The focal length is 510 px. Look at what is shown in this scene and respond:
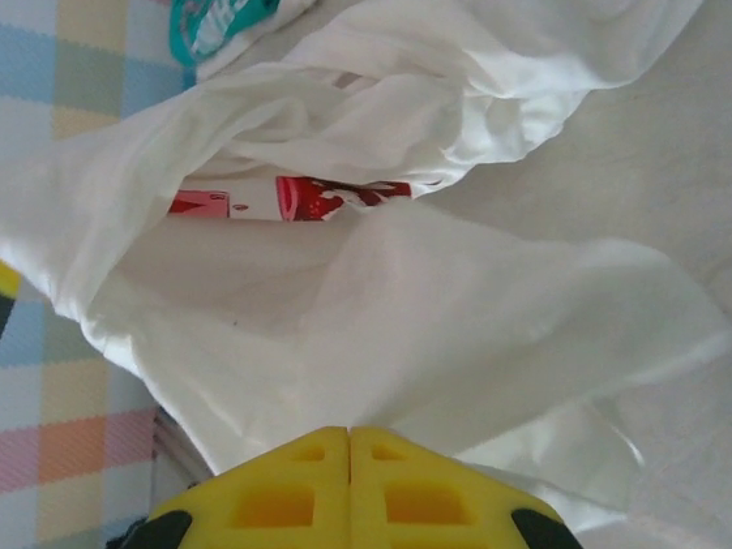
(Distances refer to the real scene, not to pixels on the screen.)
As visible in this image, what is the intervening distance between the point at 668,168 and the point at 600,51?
0.07 meters

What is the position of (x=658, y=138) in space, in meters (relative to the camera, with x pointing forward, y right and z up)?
(0.261, 0.146, 0.068)

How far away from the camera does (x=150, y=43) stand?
71.7 cm

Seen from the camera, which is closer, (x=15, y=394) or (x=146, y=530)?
(x=146, y=530)

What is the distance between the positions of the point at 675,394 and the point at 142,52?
757mm

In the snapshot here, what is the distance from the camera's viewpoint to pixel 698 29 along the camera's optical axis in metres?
0.25

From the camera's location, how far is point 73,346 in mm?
701

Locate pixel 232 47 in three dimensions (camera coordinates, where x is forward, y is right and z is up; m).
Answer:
(0.570, -0.152, 0.260)

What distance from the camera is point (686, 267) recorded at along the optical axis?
0.827 ft

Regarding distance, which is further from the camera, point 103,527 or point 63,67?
point 103,527

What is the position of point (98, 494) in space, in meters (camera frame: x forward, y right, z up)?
(0.751, -0.401, -0.331)

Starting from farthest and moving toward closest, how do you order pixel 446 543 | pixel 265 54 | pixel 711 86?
pixel 265 54 → pixel 711 86 → pixel 446 543

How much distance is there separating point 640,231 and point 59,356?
0.72 metres

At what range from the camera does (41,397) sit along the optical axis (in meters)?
0.68

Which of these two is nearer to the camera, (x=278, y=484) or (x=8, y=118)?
(x=278, y=484)

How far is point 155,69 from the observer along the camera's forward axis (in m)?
0.73

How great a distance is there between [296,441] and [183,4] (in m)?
0.68

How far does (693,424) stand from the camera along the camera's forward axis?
0.25m

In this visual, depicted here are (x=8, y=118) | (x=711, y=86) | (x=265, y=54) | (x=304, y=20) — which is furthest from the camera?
(x=8, y=118)

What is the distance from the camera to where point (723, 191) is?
0.789 feet

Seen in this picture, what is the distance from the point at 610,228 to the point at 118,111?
0.67 meters

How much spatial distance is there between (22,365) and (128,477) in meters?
0.24

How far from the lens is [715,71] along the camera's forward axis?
242mm
